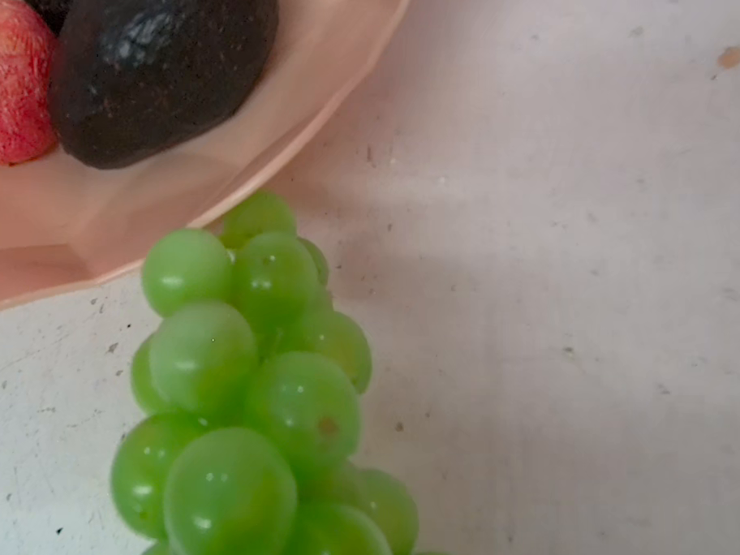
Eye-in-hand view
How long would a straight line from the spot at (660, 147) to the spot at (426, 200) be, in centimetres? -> 6.9 cm
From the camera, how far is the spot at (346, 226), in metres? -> Its depth is about 0.190 m.
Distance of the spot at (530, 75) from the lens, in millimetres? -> About 201 mm.
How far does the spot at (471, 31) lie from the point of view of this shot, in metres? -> Its depth is about 0.210 m.
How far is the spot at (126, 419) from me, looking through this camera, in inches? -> The camera is 6.9 in from the spot at (126, 419).
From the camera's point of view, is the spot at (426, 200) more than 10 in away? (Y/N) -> N
